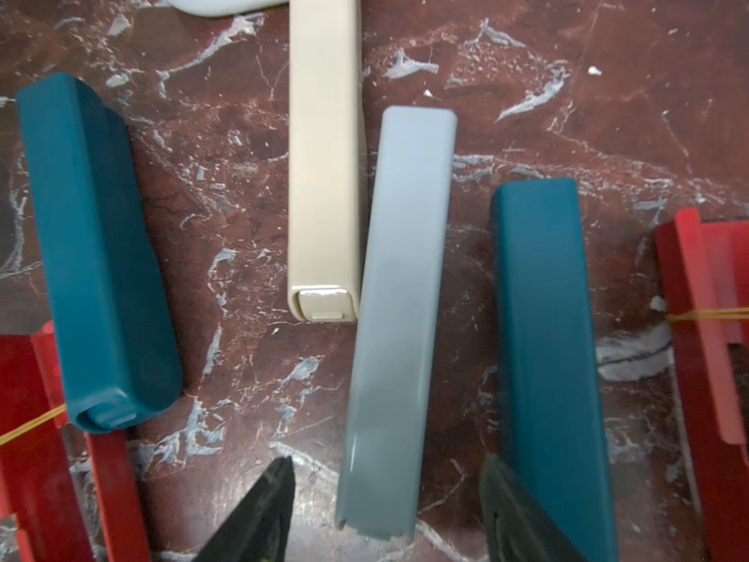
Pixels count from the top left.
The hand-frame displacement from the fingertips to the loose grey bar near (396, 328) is 0 cm right, 3 cm up and 3 cm forward.
